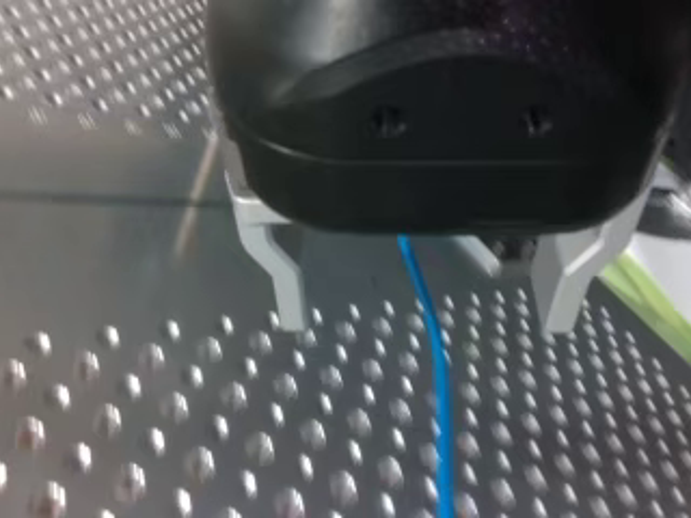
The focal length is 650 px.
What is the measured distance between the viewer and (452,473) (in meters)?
0.22

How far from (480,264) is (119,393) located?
0.22m

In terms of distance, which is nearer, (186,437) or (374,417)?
(186,437)

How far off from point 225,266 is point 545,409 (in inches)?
5.79

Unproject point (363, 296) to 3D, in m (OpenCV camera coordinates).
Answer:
(0.008, 0.016, 0.284)

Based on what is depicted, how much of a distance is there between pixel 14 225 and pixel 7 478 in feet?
0.32

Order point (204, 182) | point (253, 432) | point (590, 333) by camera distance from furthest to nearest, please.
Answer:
point (590, 333) → point (204, 182) → point (253, 432)

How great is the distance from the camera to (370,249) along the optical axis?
317 mm

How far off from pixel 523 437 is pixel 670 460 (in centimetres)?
8.3

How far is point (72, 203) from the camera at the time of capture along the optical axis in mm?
251

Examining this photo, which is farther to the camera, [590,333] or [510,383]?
[590,333]

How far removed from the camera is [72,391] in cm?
18.8

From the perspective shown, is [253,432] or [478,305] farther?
[478,305]

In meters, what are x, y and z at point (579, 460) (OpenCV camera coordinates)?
(0.094, 0.081, 0.259)

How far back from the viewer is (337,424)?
220 millimetres

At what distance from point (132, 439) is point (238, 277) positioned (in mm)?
88

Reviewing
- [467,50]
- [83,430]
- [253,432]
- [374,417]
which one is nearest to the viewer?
[467,50]

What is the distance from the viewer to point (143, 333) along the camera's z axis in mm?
216

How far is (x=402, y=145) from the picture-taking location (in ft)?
0.26

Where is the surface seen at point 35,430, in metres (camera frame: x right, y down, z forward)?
(-0.081, 0.045, 0.175)

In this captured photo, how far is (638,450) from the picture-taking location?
282 millimetres

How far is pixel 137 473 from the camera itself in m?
0.18

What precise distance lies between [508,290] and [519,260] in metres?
0.03
